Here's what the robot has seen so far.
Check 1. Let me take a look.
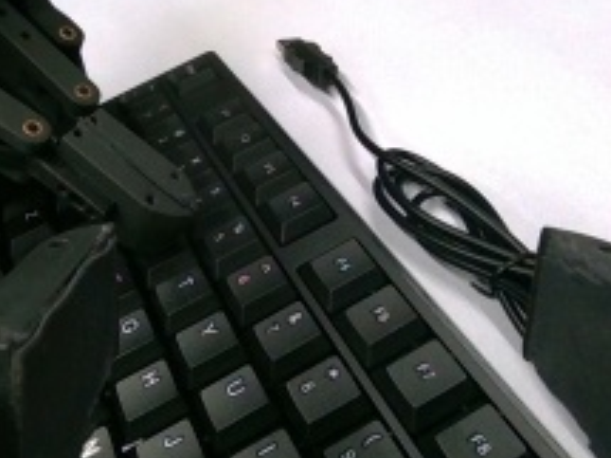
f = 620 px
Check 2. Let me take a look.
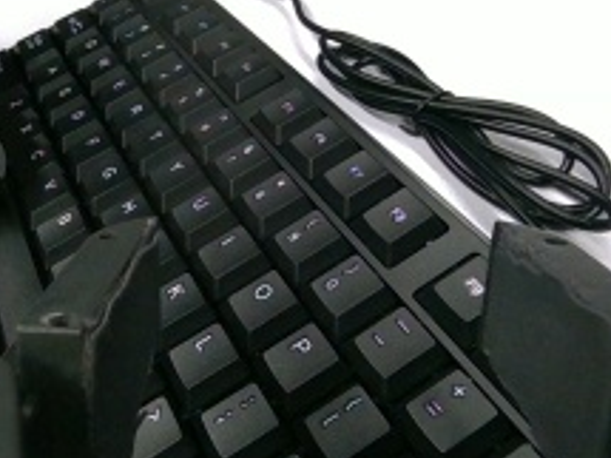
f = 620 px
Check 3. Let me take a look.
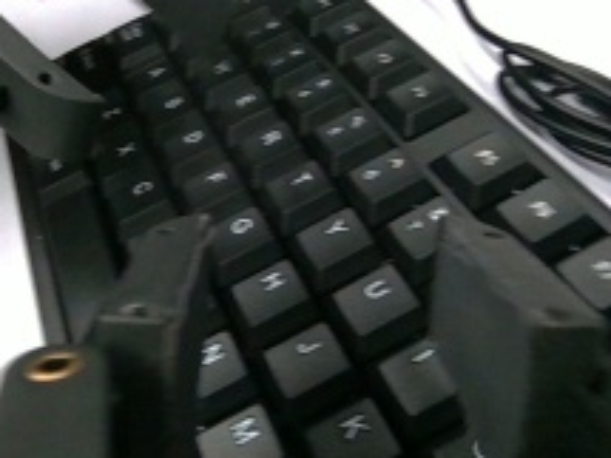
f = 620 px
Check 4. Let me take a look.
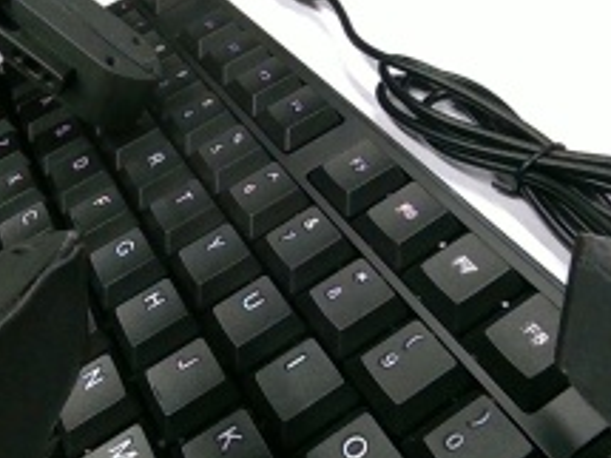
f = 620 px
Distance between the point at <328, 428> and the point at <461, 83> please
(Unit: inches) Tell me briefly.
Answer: My estimate is 4.5 in.
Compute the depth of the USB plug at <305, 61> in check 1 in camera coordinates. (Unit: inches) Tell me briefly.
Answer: Around 10.2 in.
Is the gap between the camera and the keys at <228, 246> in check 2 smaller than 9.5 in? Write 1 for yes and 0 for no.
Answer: 1
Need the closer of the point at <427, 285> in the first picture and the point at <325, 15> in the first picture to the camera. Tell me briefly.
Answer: Closer: the point at <427, 285> in the first picture
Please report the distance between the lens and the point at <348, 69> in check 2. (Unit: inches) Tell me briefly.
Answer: About 8.7 in.
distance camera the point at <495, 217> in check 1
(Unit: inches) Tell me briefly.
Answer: The depth is 7.4 in.
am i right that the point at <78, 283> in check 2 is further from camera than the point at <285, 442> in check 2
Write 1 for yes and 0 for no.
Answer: 0
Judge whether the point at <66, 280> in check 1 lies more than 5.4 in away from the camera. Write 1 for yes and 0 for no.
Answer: 0
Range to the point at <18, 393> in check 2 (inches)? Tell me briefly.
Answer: The depth is 2.4 in.
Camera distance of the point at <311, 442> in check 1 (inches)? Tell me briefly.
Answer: Looks like 5.6 in.
